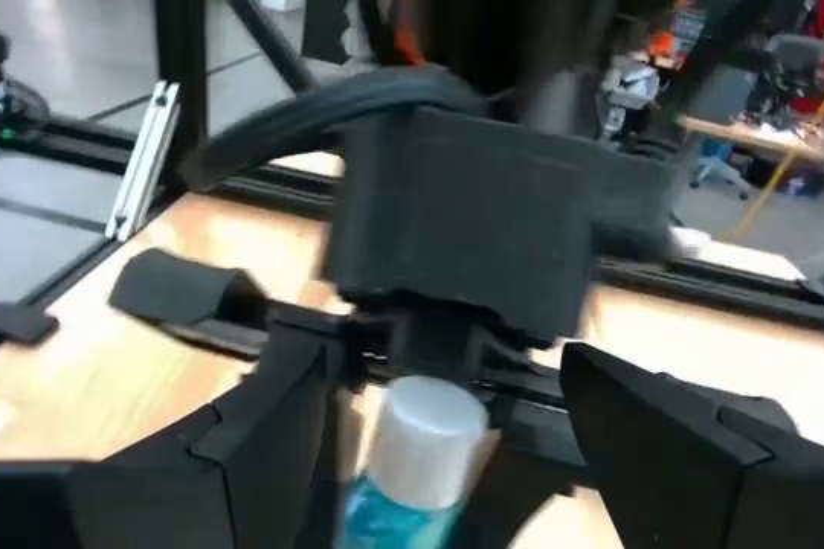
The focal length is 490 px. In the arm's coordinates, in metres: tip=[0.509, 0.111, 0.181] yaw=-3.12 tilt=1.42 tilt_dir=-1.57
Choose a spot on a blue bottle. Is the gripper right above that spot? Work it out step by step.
Blue bottle: at (409, 488)
Where the gripper would land: (442, 364)
Offset right in the image: about -0.005 m
Offset up in the image: about -0.019 m
Image right, in the arm's axes = (cos(yaw), sin(yaw)) = (cos(-3.12), sin(-3.12)) = (-1.000, -0.022)
Image up, in the arm's axes = (-sin(yaw), cos(yaw)) = (0.022, -1.000)
Move = offset right * image right + offset up * image up = -0.005 * (-1.000, -0.022) + (-0.019) * (0.022, -1.000) = (0.005, 0.019) m
Target = tip + move = (0.509, 0.111) + (0.005, 0.019) = (0.514, 0.130) m
Distance to move = sqrt(0.005^2 + 0.019^2) = 0.01965 m
Lined up (within 0.02 m)? 0.01965 < 0.02, so yes
